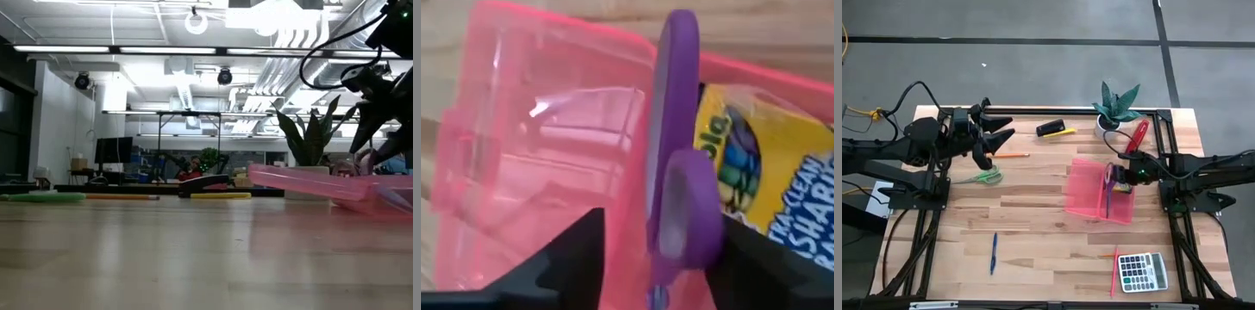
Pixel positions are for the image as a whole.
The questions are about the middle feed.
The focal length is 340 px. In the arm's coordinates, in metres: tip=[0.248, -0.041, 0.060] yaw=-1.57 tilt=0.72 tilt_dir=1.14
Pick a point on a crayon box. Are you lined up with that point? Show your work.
Crayon box: at (804, 198)
Where the gripper would land if lowered straight down: (731, 194)
Error right in the picture ≈ 0.030 m
Error up in the picture ≈ 0.001 m
Picture right, in the arm's axes = (cos(yaw), sin(yaw)) = (cos(-1.57), sin(-1.57)) = (0.001, -1.000)
Picture up, in the arm's axes = (-sin(yaw), cos(yaw)) = (1.000, 0.001)
Move = error right × picture right + error up × picture up = 0.030 × (0.001, -1.000) + 0.001 × (1.000, 0.001) = (0.001, -0.030) m
Target = tip + move = (0.248, -0.041) + (0.001, -0.030) = (0.249, -0.071) m
Distance to move = √(0.001² + (-0.030)²) = 0.030 m
Lined up (within 0.02 m)? 0.030 ≥ 0.02, so no
